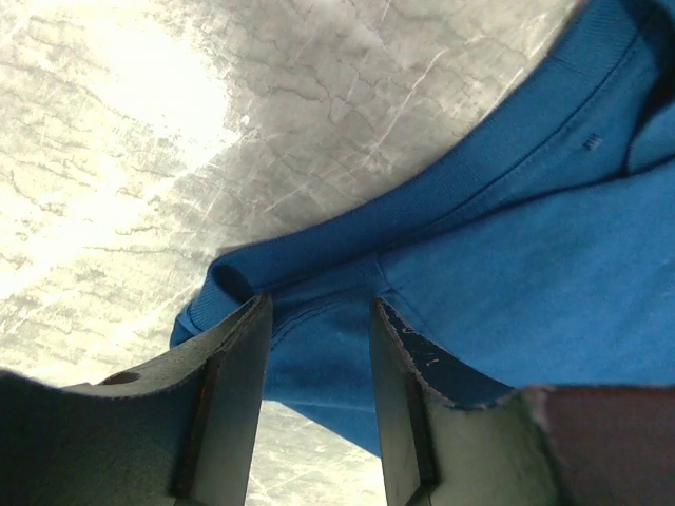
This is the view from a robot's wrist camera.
Input: I want the one farther from the camera, the spot at pixel (531, 288) or the spot at pixel (255, 84).
[A] the spot at pixel (531, 288) [B] the spot at pixel (255, 84)
Output: A
Input: How far does the spot at pixel (22, 190) sit from the spot at pixel (58, 215)?
Output: 1.2 cm
Input: So how far away from us is the spot at pixel (58, 215) in this picture?
[A] 13.4 cm [B] 27.6 cm [C] 6.5 cm [D] 56.6 cm
Output: A
Input: How far is the spot at pixel (402, 460) from me, looking through this camera?
[A] 11.1 cm [B] 7.7 cm
Output: B
Input: What is the distance between the camera and the spot at pixel (185, 461)?
[A] 6.8 cm [B] 14.7 cm
Output: A
Input: i need the depth for the spot at pixel (460, 384)
[A] 15.9 cm [B] 7.4 cm
Output: B
Input: depth of the spot at pixel (22, 190)
[A] 6.1 cm [B] 12.9 cm [C] 57.6 cm [D] 27.2 cm
Output: B
